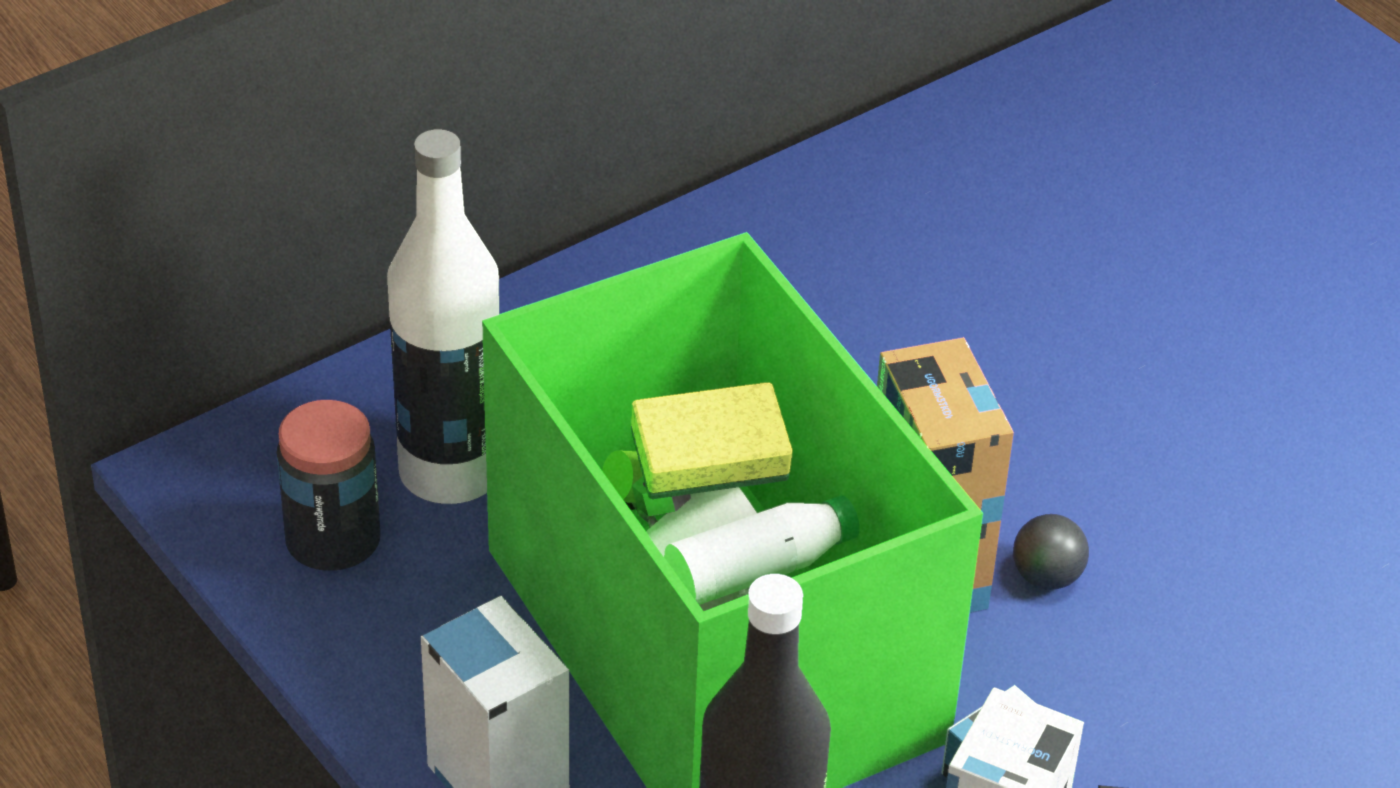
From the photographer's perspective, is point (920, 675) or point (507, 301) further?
point (507, 301)

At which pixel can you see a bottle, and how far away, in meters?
(767, 704), 1.685 meters

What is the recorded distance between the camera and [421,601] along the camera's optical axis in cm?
204.3

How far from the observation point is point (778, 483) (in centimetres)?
207.6

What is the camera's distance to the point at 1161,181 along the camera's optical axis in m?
2.404

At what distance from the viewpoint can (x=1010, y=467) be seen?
2.157 m

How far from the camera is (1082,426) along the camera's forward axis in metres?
2.191

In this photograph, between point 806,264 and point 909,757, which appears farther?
point 806,264

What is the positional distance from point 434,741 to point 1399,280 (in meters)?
0.896

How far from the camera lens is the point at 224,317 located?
2165 millimetres

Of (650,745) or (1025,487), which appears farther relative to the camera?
(1025,487)

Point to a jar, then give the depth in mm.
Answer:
[328, 485], 1996 mm

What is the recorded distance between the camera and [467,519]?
2.102 meters

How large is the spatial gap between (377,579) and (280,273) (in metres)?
0.263

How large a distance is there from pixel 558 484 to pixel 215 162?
377mm

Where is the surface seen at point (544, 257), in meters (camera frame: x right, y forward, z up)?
(-0.125, 2.351, 0.110)

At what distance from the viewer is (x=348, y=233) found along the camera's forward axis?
2194mm

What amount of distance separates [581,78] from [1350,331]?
2.061 ft

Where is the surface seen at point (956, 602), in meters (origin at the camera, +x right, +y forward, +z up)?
(0.163, 1.862, -0.133)
